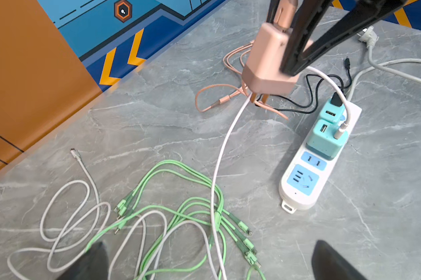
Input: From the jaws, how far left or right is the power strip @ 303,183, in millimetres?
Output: Right by 126 mm
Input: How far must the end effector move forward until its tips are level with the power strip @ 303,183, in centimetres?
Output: Around 18.1 cm
